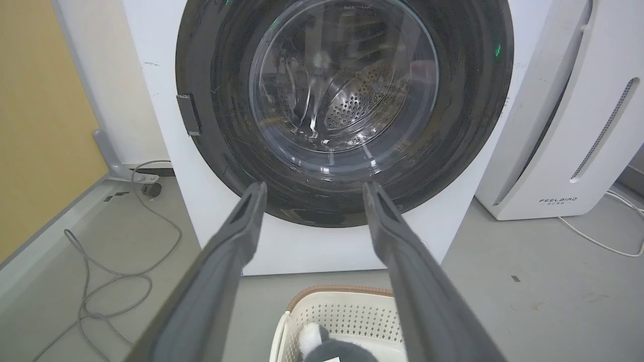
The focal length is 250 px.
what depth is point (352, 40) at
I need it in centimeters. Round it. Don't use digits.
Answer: thirty-eight centimetres
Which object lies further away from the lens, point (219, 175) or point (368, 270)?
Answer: point (368, 270)
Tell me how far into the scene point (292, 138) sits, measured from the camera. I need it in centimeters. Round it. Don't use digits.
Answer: forty-six centimetres
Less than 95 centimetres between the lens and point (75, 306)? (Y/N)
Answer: Y
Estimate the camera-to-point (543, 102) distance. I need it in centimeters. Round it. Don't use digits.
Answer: sixty-three centimetres
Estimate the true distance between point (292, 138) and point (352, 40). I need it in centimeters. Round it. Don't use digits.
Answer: nineteen centimetres
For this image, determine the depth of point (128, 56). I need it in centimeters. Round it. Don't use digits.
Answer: seventy-nine centimetres
